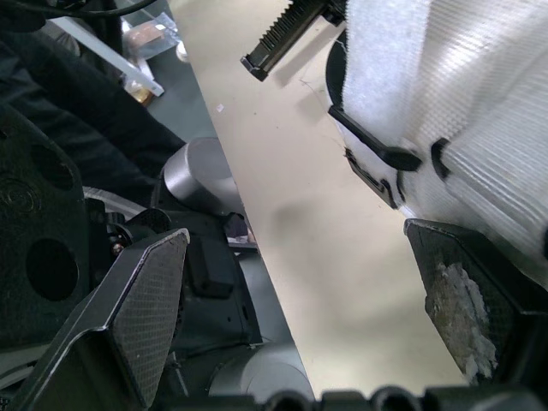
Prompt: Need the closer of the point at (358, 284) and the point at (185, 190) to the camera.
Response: Should be the point at (358, 284).

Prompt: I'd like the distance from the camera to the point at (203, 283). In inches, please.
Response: I'd estimate 11.0in.

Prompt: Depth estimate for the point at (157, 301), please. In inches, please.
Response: Roughly 3.1in.

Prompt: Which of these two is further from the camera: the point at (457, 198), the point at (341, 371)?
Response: My answer is the point at (341, 371).

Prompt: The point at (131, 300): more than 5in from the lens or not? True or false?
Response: false

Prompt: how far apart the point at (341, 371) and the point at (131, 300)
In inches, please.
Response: Just about 3.7in.

